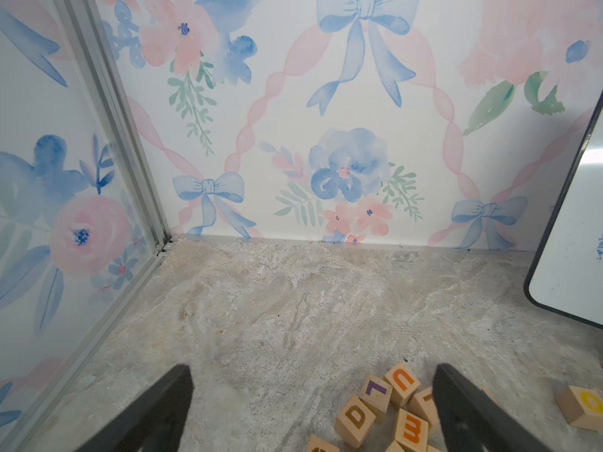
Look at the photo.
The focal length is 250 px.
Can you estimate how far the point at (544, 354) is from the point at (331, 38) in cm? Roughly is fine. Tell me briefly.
~53 centimetres
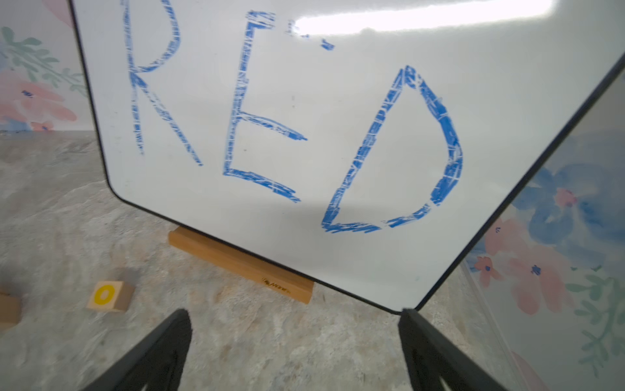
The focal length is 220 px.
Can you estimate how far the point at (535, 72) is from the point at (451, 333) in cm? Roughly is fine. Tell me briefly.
~31 centimetres
